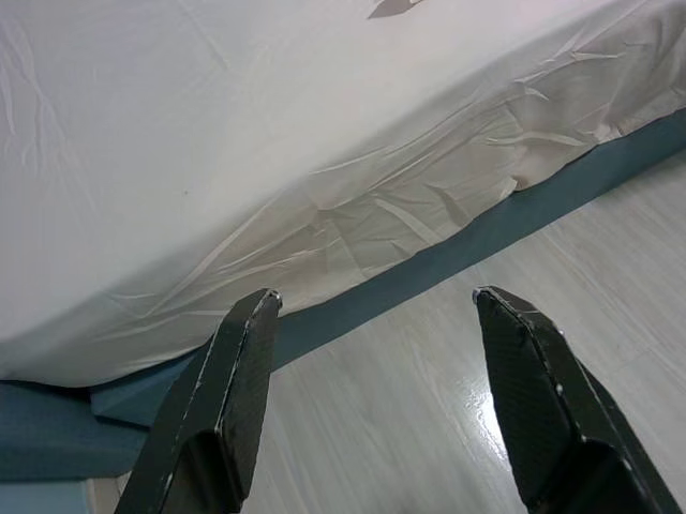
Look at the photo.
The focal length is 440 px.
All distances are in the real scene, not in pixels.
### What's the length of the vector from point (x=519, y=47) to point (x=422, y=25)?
11.9 cm.

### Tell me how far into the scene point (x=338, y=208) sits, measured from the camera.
50.8 cm.

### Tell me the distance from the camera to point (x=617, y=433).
6.7 cm.

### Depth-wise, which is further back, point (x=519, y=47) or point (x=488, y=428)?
Point (x=488, y=428).

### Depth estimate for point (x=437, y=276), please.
81.4 cm.

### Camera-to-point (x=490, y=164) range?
56.8 cm.

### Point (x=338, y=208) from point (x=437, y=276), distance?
36.5 cm.

